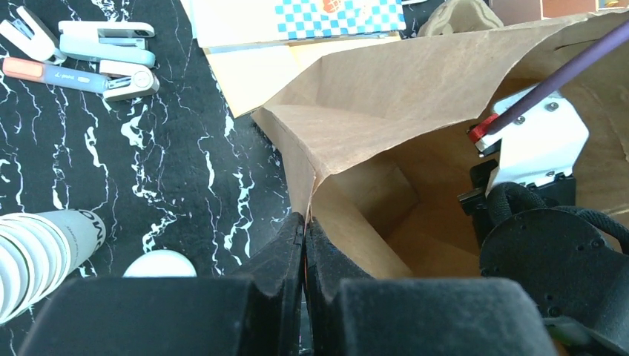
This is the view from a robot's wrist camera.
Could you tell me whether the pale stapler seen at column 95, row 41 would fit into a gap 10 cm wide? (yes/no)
Yes

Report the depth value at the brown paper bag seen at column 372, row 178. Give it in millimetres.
The brown paper bag seen at column 372, row 178 sits 459 mm from the camera.

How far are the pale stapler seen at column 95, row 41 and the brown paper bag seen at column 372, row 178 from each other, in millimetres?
Taking depth into account, the pale stapler seen at column 95, row 41 and the brown paper bag seen at column 372, row 178 are 394 mm apart.

